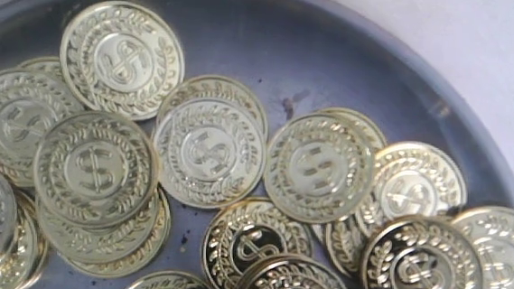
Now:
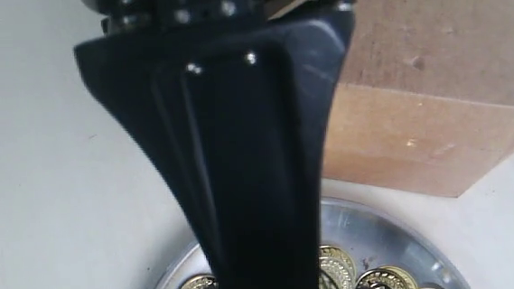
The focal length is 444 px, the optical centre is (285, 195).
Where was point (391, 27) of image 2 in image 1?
out of view
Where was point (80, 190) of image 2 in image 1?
out of view
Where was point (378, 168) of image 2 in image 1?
out of view
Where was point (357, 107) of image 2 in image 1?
out of view
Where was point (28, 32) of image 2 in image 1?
out of view
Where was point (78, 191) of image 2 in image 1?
out of view
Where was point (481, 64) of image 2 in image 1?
out of view
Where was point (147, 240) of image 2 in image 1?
out of view
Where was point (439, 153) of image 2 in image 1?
out of view
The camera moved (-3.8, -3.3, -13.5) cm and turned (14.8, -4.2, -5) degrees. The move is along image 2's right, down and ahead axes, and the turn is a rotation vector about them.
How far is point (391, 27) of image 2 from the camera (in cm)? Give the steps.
Same point in image 1: out of view, so can't triangulate
Depth by eye ≈ 21.7 cm
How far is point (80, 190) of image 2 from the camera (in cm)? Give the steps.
Same point in image 1: out of view, so can't triangulate
Depth by eye ≈ 29.4 cm
